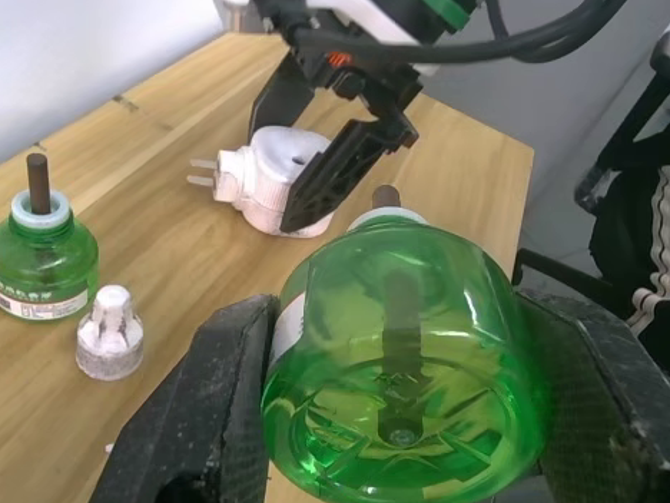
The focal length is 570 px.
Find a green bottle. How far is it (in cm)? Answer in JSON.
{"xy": [404, 397], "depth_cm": 7.9}
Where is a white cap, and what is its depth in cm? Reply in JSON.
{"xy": [109, 334], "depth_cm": 23.9}
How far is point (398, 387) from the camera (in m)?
0.078
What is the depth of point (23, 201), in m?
0.241
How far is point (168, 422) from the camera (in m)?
0.064
